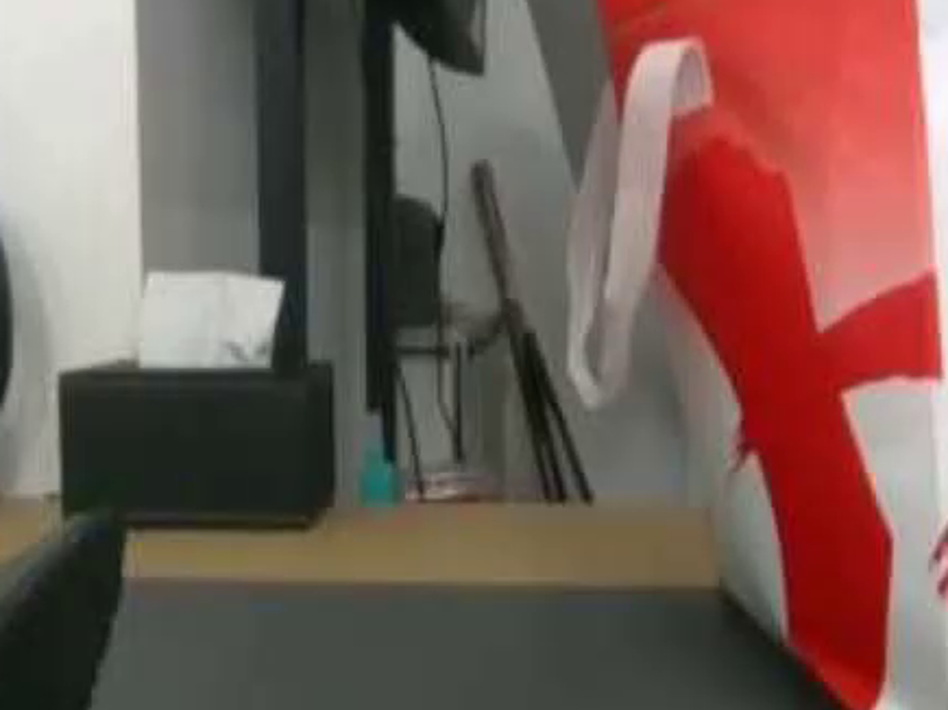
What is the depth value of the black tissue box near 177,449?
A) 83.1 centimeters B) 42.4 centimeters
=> A
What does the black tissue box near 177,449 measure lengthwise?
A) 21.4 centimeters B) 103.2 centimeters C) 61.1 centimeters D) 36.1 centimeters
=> A
